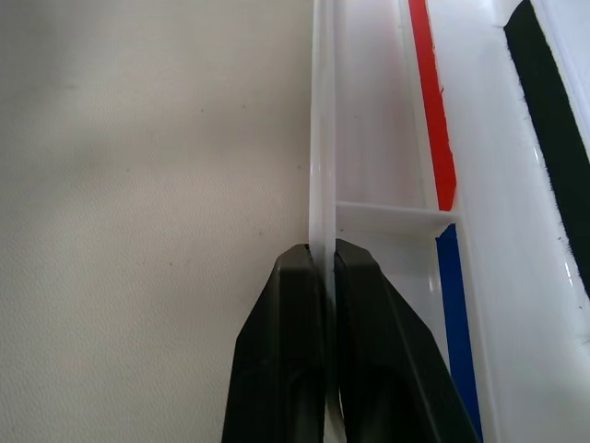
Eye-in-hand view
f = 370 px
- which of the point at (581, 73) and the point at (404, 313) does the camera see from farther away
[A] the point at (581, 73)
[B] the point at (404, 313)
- [A]
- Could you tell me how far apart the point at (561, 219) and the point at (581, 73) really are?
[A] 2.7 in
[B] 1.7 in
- [B]
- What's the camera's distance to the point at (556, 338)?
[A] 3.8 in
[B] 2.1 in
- [A]
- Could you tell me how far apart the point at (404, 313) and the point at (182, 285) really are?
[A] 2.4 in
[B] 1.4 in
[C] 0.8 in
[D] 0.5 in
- [A]
